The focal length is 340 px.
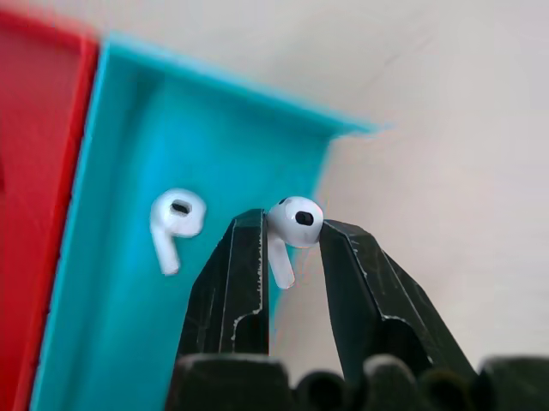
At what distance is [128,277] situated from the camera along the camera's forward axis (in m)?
0.120

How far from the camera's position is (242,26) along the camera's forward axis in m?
0.111

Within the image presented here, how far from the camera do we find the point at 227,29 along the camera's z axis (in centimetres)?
11.0

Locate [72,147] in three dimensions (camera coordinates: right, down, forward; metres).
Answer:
(-0.049, -0.014, 0.084)

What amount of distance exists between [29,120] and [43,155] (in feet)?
0.036

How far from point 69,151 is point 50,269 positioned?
0.034 m

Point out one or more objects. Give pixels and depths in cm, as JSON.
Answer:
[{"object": "teal tray", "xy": [172, 170], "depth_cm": 11.4}]

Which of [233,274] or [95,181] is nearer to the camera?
[233,274]

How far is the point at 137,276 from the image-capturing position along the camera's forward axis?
0.121 m

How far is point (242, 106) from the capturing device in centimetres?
11.2

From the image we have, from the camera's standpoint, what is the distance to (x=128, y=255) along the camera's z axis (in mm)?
118

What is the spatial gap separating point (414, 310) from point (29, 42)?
12.2 cm

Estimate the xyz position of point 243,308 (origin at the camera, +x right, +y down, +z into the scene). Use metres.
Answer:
(-0.005, 0.019, 0.062)

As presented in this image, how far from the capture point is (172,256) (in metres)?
0.118

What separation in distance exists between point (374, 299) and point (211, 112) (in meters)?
0.077

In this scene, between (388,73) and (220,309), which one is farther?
(388,73)

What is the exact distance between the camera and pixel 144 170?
113mm

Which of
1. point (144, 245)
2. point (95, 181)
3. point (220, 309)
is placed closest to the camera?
point (220, 309)
